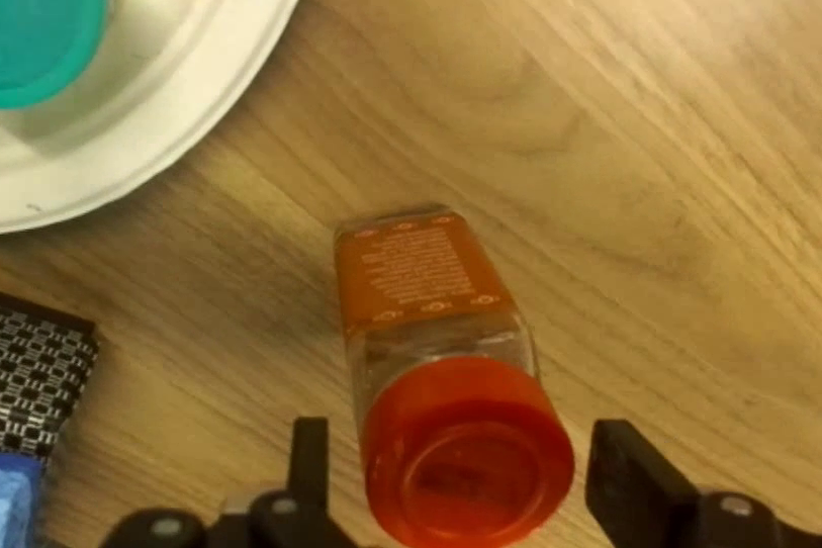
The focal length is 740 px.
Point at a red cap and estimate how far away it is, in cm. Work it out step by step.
Location: (466, 446)
Edges: (369, 502), (553, 410)
Size in pixels = sqrt((553 - 369)^2 + (502 - 410)^2) = 206 px
Real size: about 4.1 cm
Distance = focal length * real size / size in pixels = 740 * 4.1 / 206 = 14.7 cm
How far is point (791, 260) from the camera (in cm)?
24.8
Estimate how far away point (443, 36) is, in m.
0.21
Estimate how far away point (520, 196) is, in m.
0.23
